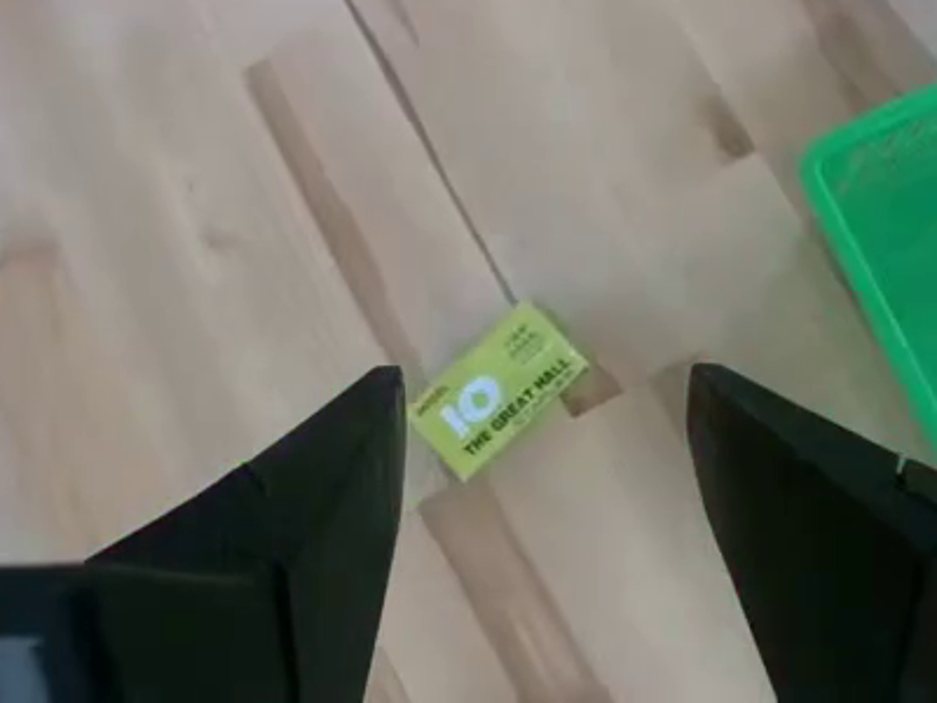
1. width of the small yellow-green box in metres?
0.029 m
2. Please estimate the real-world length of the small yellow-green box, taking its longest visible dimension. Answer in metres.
0.052 m
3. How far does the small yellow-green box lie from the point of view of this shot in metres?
0.224 m
